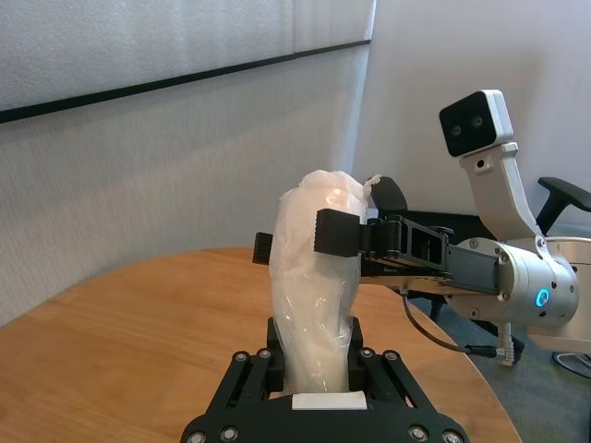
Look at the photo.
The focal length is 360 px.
whats closer to the camera the office chair seen at (x=565, y=194) or the sandbag seen at (x=318, y=287)
Format: JSON
Answer: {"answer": "sandbag"}
In this picture, how far from the camera is the surface at (x=496, y=65)? Use centimetres. Format: JSON
Answer: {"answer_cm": 99}
Tell me the distance between the camera and the surface at (x=142, y=280). Use centimetres. Format: JSON
Answer: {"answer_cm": 52}
Checking: how far is the sandbag seen at (x=318, y=287) from the surface at (x=425, y=47)? Use centimetres. Format: JSON
Answer: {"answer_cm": 110}
what's the gap in depth from the surface at (x=337, y=281) to the surface at (x=425, y=47)
Use centimetres. Format: JSON
Answer: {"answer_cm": 88}
How far is the surface at (x=351, y=120) from me, looking through this camera? Use centimetres. Format: JSON
Answer: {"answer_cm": 119}
Guess how far the surface at (x=430, y=382) is from the lens. Use centimetres. Format: JSON
Answer: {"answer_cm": 38}
